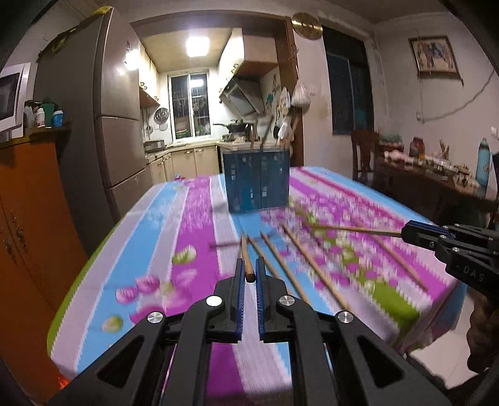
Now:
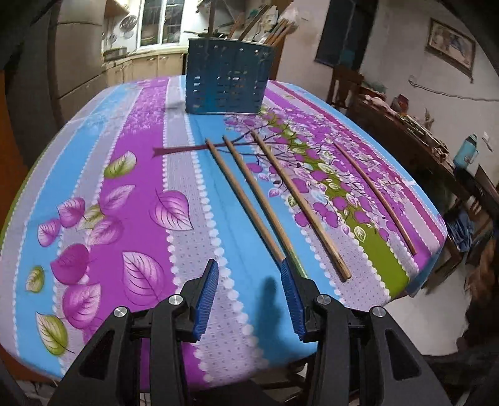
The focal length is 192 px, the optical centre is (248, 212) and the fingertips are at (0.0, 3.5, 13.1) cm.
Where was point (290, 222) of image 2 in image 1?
[310, 288]
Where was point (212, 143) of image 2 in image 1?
[252, 237]
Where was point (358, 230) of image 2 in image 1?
[368, 284]
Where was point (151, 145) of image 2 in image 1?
[206, 241]
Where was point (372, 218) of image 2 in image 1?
[382, 272]
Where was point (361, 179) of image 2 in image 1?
[374, 242]
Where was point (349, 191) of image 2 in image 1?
[362, 256]
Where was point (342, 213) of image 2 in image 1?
[354, 275]
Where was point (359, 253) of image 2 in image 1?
[368, 302]
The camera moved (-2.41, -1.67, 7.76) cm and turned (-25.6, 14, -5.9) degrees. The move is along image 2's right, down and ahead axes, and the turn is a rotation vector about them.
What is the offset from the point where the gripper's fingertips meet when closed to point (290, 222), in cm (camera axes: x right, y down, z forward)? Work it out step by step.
Same point in image 1: (310, 288)
Lens distortion: too large to triangulate
Depth ≈ 17.6 cm
Right of the camera = (x - centre x) × depth / focal length = (290 - 248) × 17.6 / 192 = 3.9 cm
Down from the camera = (y - centre y) × depth / focal length = (222 - 212) × 17.6 / 192 = 0.9 cm
Offset = (right, down, depth) - fingertips = (3.9, 0.9, 17.6) - (0.0, 3.5, 13.1) = (3.9, -2.6, 4.5) cm
Between the fingers? no
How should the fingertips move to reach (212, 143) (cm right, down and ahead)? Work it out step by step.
Same point in image 1: (252, 237)
Lens distortion: small
With the camera's turn undone = (252, 237) rotated by (25.6, -14, 5.9) degrees = (205, 146)
Shift in x = 205 - 212 = -7 px, too small to triangulate
Depth ≈ 24.1 cm
Right of the camera ≈ -4.8 cm
Down from the camera ≈ -9.2 cm
Offset = (right, down, depth) - fingertips = (-4.8, -9.2, 24.1) - (0.0, 3.5, 13.1) = (-4.8, -12.7, 11.0) cm
Between the fingers? no
